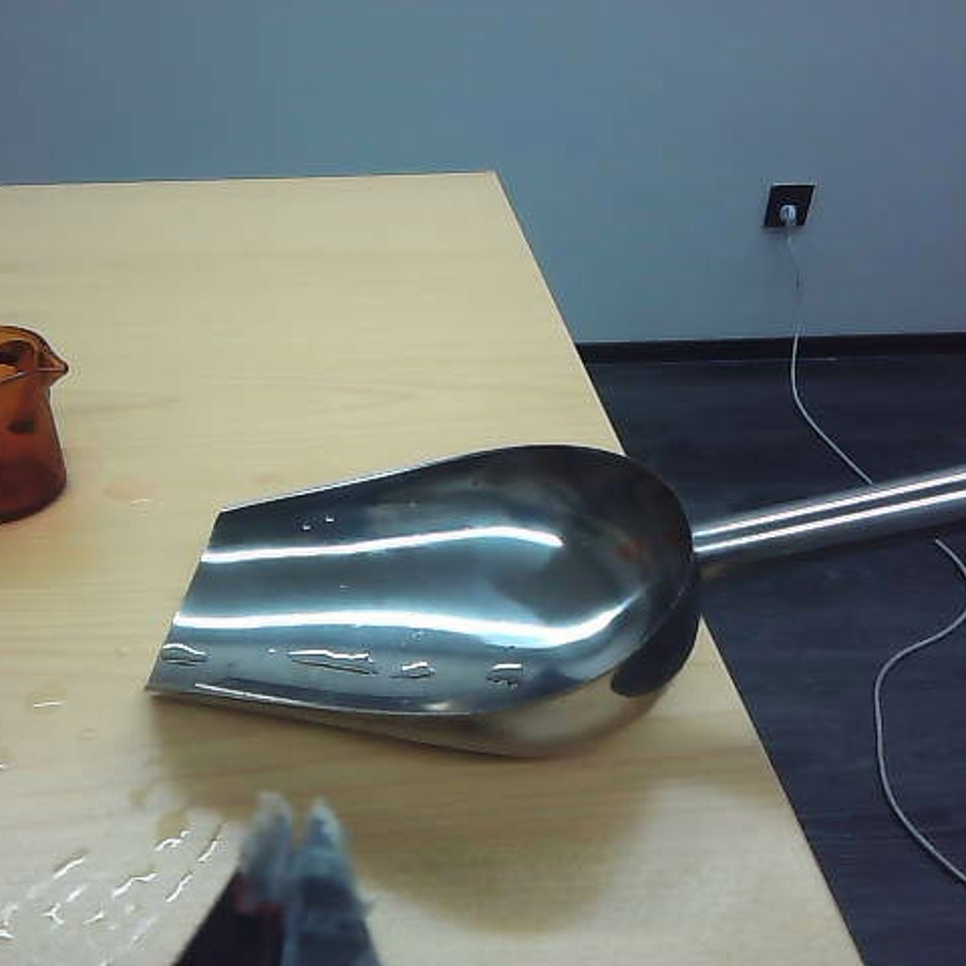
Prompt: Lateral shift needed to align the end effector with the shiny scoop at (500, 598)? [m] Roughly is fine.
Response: 0.04 meters right, roughly.

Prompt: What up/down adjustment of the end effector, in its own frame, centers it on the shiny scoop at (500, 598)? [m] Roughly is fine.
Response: It's 0.10 meters down.

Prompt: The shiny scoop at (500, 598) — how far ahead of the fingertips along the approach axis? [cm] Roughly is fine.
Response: 17 centimeters from the fingertips.

